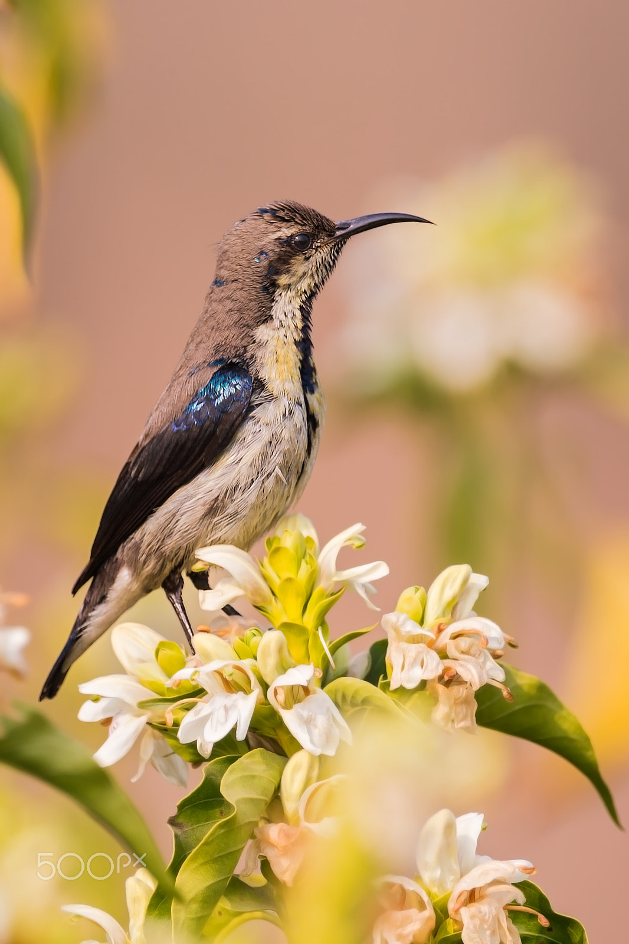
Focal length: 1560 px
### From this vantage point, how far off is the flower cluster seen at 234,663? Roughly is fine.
Its depth is about 0.20 m.

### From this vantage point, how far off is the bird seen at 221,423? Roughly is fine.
Its depth is about 0.26 m.

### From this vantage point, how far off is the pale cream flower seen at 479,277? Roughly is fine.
Its depth is about 0.33 m.

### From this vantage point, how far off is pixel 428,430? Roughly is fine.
Its depth is about 0.31 m.

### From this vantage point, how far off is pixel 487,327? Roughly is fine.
Its depth is about 0.32 m.

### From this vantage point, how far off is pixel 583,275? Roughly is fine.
Its depth is about 0.33 m.

